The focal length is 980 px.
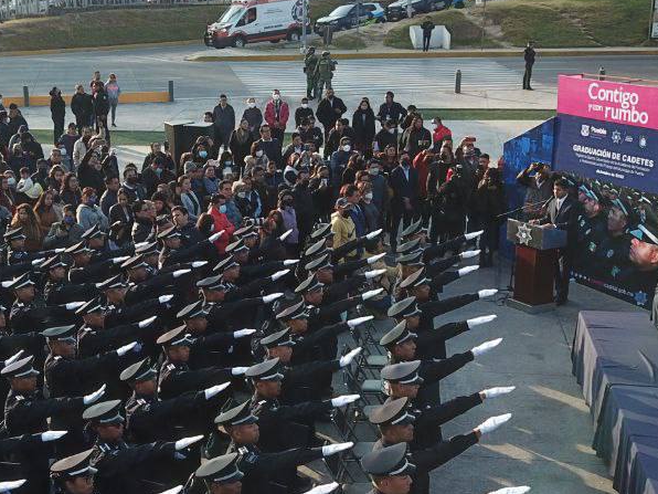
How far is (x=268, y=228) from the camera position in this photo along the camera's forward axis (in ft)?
45.2

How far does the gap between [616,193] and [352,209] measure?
3.97m

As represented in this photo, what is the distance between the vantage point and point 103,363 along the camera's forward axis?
933 centimetres

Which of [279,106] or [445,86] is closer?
[279,106]

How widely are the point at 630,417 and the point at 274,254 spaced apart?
18.4 ft

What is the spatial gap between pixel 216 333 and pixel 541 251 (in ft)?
20.7

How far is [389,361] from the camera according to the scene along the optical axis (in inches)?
416

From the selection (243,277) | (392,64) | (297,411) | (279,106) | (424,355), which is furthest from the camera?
(392,64)

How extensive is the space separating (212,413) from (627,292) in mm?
8614

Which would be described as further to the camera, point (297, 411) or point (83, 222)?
point (83, 222)

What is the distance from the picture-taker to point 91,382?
30.7ft

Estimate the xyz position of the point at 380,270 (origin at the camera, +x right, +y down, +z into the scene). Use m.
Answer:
(0.63, 0.30, 12.59)

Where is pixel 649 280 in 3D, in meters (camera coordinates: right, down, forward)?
(4.70, 0.51, 15.18)

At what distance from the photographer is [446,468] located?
10103 millimetres

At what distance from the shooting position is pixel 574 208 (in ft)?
51.1

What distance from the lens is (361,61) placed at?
45.4 metres

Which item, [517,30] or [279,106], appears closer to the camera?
[279,106]

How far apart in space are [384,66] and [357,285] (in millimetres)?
33043

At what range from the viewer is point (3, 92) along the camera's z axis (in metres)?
36.1

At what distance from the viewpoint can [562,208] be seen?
15.2m

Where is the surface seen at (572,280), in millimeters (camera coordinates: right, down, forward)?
(3902, 557, 16473)

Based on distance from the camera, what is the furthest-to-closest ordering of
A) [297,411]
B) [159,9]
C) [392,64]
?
[159,9], [392,64], [297,411]

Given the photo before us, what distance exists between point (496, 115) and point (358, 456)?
22.0 m
